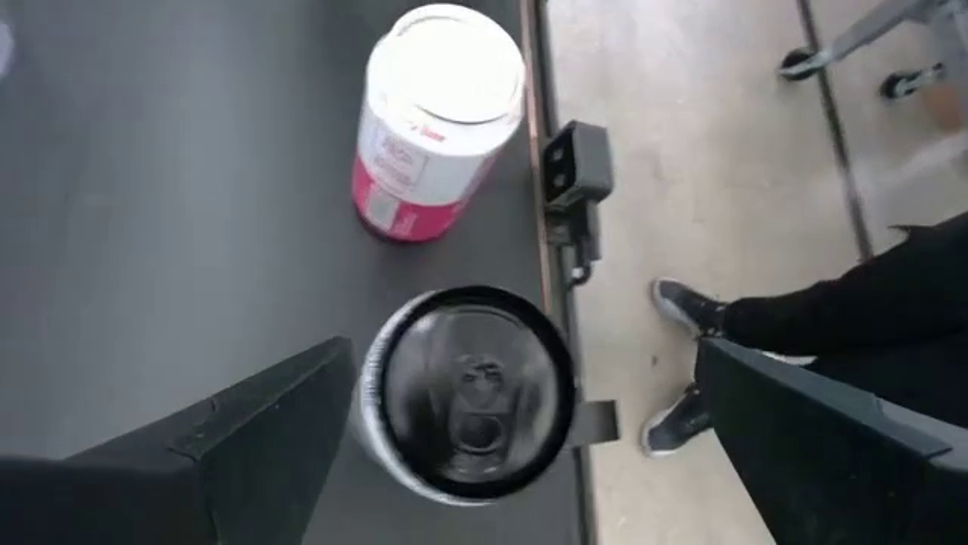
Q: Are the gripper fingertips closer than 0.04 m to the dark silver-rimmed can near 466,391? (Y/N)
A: Y.
